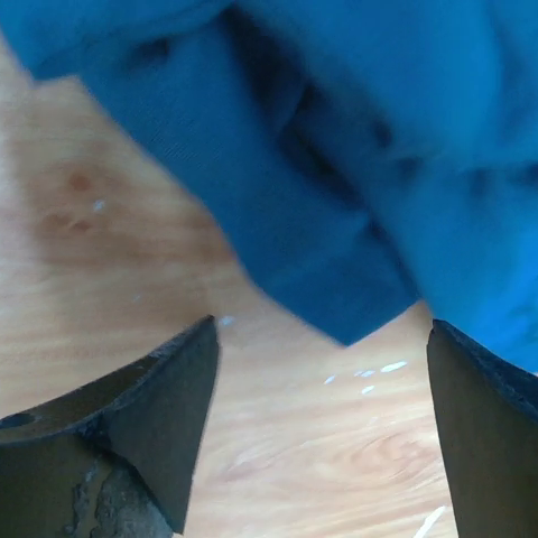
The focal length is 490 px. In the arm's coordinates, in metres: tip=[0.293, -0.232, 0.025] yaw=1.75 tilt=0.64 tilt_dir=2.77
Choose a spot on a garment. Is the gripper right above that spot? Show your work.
Garment: at (520, 204)
Going straight down, the gripper lands at: (316, 324)
Gap right in the image ≈ 0.070 m
Gap up in the image ≈ 0.035 m
Image right, in the arm's axes = (cos(yaw), sin(yaw)) = (cos(1.75), sin(1.75)) = (-0.178, 0.984)
Image up, in the arm's axes = (-sin(yaw), cos(yaw)) = (-0.984, -0.178)
Move = gap right * image right + gap up * image up = 0.070 * (-0.178, 0.984) + 0.035 * (-0.984, -0.178) = (-0.047, 0.063) m
Goal = tip + move = (0.293, -0.232) + (-0.047, 0.063) = (0.246, -0.169) m
Length of the move = sqrt((-0.047)^2 + 0.063^2) = 0.079 m
Lined up (within 0.02 m)? 0.079 >= 0.02, so no
